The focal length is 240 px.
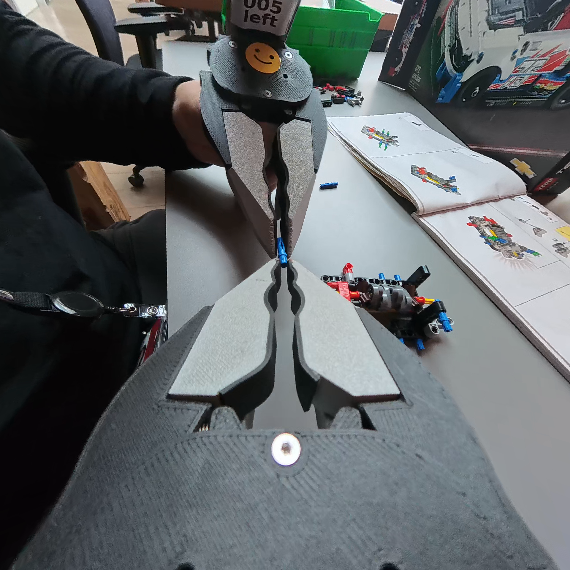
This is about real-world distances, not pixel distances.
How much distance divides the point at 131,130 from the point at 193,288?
18.5 centimetres

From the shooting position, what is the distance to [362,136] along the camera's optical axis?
0.39m

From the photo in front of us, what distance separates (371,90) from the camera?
20.31 inches

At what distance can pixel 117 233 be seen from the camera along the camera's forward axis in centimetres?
35.9

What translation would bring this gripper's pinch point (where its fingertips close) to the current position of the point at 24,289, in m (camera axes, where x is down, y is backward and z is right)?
(0.017, -0.018, -0.185)

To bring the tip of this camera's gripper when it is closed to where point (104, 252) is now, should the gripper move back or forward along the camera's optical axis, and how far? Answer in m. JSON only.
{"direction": "forward", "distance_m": 0.106}

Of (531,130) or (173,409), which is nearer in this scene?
(173,409)

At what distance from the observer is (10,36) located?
207 millimetres

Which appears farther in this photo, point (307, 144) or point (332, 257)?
point (332, 257)

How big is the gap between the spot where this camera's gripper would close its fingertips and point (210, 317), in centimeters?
7.3

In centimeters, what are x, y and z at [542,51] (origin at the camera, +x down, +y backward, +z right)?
(-30.1, -30.8, 33.1)

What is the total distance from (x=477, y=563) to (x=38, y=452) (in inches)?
10.22

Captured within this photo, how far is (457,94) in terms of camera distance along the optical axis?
421 millimetres

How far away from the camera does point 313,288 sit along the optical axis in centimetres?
10.8

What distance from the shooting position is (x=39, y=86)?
0.22 metres

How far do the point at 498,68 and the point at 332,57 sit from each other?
11.90 inches

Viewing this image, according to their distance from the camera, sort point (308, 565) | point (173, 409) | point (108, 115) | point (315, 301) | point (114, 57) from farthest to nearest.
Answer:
point (114, 57) → point (108, 115) → point (315, 301) → point (173, 409) → point (308, 565)

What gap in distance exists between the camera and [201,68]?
19.33 inches

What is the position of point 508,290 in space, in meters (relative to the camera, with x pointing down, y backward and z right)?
(0.005, -0.231, 0.216)

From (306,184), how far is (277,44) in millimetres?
110

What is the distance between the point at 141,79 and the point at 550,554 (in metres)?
0.46

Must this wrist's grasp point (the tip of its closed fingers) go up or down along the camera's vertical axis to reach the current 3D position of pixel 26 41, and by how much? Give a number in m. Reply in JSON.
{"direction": "up", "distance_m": 0.201}

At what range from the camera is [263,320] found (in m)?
0.09

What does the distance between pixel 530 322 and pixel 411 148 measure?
30.0 centimetres

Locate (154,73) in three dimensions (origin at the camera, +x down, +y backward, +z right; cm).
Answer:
(-20.8, -23.5, -12.9)

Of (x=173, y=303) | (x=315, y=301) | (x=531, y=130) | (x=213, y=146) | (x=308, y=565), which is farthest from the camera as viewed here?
(x=531, y=130)
